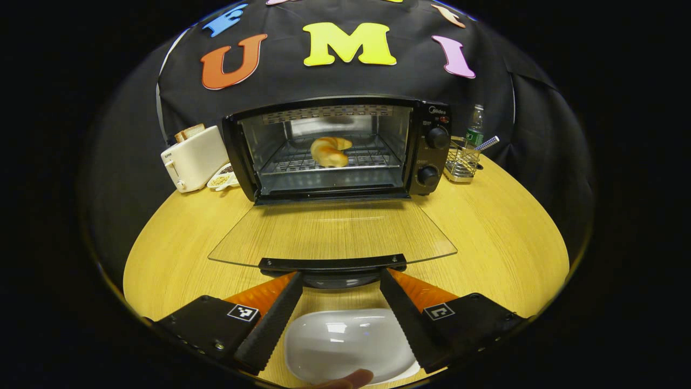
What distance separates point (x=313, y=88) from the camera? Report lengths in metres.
0.475 metres.
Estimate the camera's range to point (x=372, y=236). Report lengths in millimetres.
227 millimetres.
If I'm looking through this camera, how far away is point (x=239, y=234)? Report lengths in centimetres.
23.8 centimetres.
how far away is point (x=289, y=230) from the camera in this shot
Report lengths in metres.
0.246 metres.
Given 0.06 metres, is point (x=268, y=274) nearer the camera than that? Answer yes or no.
No.
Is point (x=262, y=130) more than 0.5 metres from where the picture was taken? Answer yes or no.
No.
